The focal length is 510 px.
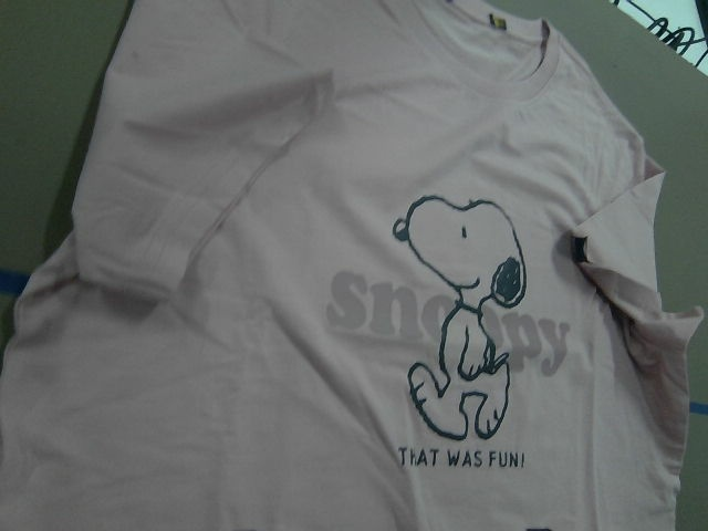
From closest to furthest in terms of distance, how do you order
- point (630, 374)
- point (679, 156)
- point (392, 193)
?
point (392, 193), point (630, 374), point (679, 156)

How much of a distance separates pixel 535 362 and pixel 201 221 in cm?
25.6

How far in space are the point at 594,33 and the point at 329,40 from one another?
1.032 ft

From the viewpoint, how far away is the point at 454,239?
1.168 feet

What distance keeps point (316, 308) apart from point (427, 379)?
0.088m

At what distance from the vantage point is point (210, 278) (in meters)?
0.263

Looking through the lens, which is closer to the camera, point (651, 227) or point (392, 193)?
point (392, 193)

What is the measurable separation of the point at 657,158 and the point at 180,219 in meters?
0.484

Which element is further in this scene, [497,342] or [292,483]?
[497,342]

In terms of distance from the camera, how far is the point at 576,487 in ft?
1.237

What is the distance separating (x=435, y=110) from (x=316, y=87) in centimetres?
9.5

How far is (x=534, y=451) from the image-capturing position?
36.1cm

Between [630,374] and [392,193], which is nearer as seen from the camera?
[392,193]

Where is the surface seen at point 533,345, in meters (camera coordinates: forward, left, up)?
(0.378, -0.131, -0.057)

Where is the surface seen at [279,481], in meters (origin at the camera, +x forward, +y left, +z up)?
(0.263, 0.038, -0.109)

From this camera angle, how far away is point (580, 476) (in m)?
0.381

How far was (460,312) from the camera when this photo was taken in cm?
34.7

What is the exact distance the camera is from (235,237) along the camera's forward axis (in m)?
0.273

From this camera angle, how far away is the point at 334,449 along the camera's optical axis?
0.282 metres

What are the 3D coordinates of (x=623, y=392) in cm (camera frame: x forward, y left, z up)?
(42.5, -22.2, -10.2)

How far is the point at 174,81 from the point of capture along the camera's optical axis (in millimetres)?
271

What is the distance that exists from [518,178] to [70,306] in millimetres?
319

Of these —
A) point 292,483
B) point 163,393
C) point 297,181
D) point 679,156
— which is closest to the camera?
point 163,393
